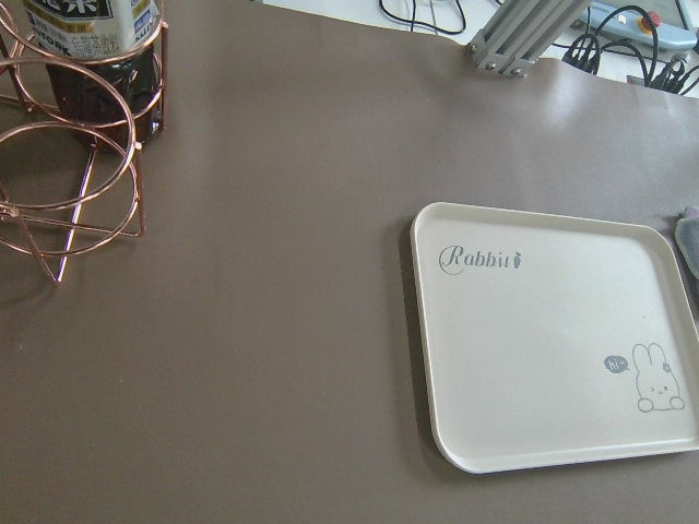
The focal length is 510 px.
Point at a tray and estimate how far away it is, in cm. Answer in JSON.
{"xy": [561, 344], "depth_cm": 45.0}
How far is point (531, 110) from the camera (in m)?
0.54
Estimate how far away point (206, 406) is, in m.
0.33
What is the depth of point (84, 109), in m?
0.32
